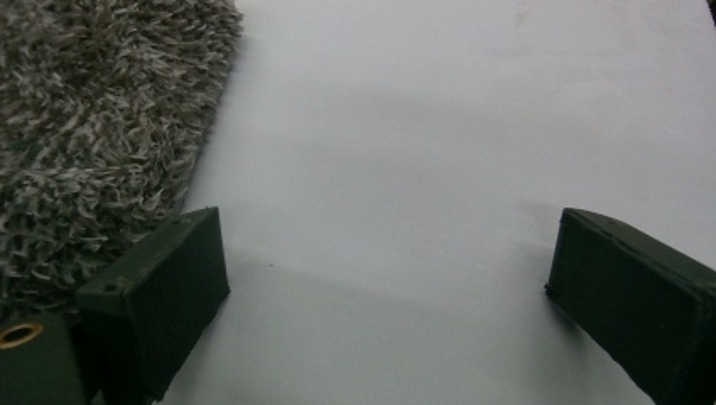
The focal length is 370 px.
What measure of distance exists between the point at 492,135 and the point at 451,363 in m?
0.074

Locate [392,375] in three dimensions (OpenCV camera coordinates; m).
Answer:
(0.009, 0.044, 0.092)

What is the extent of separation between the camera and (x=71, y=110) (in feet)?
0.290

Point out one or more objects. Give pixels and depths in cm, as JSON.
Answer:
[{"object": "grey shaggy cloth", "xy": [92, 127], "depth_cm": 8.9}]

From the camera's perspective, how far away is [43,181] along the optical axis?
7.4cm

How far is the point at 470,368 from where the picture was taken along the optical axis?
9.3 centimetres

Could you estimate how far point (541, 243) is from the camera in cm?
10.7

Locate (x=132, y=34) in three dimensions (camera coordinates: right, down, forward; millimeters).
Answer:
(-63, -47, 102)

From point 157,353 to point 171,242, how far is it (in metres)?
0.020

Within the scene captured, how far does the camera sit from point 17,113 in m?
0.081

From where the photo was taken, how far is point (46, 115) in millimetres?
84

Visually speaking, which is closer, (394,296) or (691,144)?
(394,296)

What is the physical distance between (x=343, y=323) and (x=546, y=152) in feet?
0.280

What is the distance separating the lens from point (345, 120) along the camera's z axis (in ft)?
0.415

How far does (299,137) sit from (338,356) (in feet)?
0.229

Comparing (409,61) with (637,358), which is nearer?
(637,358)

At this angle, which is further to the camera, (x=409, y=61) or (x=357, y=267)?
(x=409, y=61)

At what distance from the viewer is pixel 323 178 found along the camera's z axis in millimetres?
117
